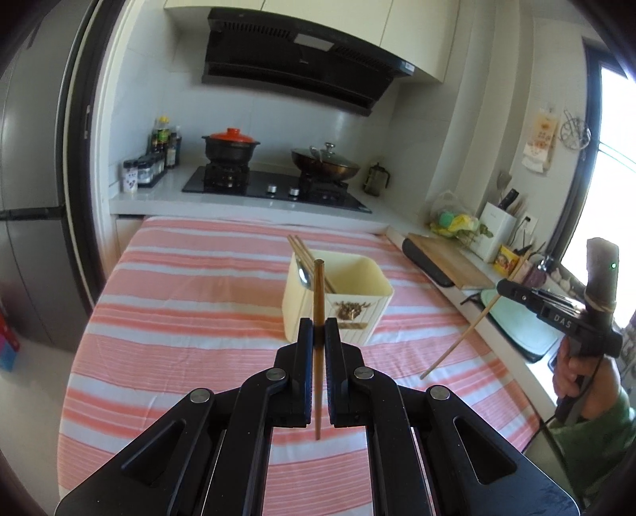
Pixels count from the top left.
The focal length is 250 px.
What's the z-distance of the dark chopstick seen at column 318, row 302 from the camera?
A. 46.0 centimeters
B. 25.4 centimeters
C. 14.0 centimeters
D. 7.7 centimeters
C.
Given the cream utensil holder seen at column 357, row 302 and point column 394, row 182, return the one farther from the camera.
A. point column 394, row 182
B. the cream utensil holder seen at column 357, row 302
A.
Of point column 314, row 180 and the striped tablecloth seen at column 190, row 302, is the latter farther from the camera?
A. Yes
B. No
B.
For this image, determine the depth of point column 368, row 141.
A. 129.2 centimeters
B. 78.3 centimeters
A.
